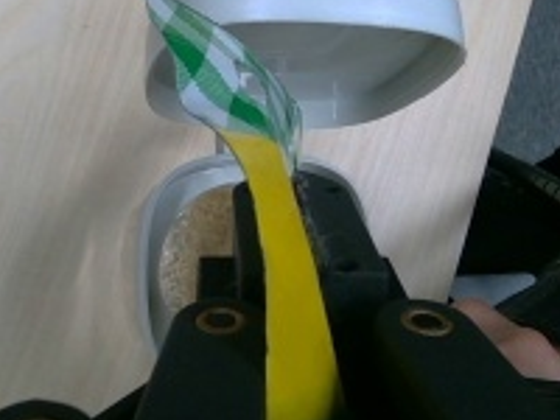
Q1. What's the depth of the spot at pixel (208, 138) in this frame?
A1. 294 millimeters

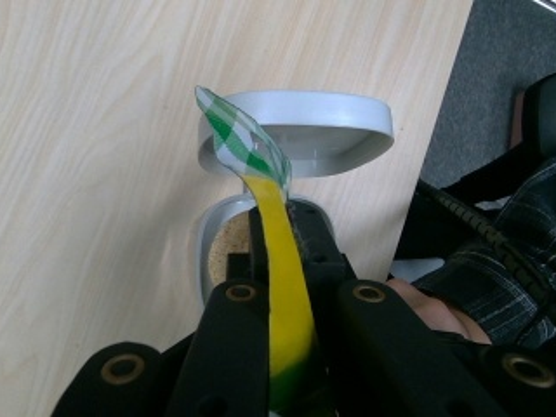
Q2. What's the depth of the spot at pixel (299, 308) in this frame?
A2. 72 millimeters

